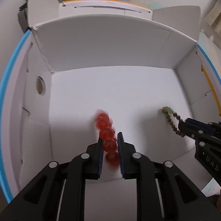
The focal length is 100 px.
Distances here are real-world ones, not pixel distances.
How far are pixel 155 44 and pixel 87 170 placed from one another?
0.750ft

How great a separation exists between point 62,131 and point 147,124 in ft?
0.502

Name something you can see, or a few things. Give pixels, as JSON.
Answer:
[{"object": "red bead bracelet", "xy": [107, 134]}]

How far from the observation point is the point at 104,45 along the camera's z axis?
16.0 centimetres

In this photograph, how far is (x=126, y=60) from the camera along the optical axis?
207mm

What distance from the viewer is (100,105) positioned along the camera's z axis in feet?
0.611

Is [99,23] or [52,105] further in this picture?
[52,105]

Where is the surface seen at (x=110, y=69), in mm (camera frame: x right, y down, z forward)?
(0, -89, 214)

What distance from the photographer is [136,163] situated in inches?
2.75

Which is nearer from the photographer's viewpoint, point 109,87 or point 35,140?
point 35,140

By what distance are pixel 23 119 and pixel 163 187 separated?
5.83 inches

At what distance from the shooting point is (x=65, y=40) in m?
0.129

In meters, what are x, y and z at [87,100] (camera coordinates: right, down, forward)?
(-0.042, -0.018, 0.186)

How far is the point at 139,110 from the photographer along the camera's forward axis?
0.630ft

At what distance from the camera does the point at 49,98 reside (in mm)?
178

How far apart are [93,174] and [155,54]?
24.1 centimetres

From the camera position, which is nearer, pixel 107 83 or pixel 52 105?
pixel 52 105

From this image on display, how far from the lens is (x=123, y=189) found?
5.99 inches
